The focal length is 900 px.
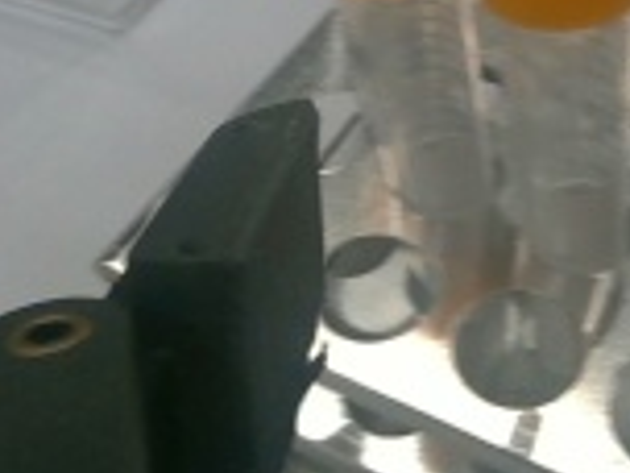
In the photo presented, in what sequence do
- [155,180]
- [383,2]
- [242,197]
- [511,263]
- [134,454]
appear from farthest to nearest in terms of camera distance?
[155,180] > [511,263] > [383,2] > [242,197] > [134,454]

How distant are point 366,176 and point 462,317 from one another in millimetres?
31

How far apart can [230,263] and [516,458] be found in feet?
0.189

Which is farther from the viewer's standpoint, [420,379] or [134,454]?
[420,379]

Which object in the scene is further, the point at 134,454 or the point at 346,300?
the point at 346,300

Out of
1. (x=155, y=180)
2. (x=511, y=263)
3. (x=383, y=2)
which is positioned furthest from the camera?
(x=155, y=180)

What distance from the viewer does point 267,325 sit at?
8.3 centimetres

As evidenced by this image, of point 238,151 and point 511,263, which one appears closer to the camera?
point 238,151

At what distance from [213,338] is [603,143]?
60mm

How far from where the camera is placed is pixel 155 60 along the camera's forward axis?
28.6cm

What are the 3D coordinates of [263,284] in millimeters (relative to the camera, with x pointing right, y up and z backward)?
(-4, -4, -82)

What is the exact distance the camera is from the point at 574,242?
4.91 inches

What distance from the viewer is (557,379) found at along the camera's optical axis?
0.120 meters

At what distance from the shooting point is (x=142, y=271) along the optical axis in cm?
7.8

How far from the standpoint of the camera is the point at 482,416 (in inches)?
4.69

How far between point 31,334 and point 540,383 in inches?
2.72

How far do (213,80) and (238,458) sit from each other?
8.17 inches

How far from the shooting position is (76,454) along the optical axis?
63 millimetres

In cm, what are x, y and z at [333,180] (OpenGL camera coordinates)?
(0.3, 0.9, -14.8)

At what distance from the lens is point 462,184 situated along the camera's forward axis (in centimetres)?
13.2

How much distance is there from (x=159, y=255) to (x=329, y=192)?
71 mm

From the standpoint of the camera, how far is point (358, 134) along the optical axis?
152 millimetres

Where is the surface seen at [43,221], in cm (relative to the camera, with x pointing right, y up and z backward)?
(-6.9, 0.4, -25.1)
